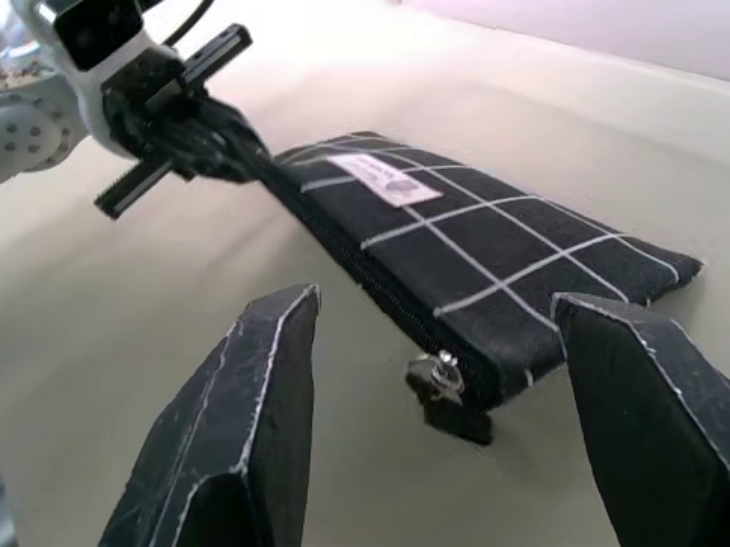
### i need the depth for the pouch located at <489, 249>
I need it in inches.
8.0

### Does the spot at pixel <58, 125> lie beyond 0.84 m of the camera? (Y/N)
N.

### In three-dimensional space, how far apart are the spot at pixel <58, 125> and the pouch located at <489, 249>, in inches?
10.4

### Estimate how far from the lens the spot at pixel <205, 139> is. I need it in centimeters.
29.3

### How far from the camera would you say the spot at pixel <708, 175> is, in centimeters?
24.6

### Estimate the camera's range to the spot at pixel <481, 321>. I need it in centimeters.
17.0

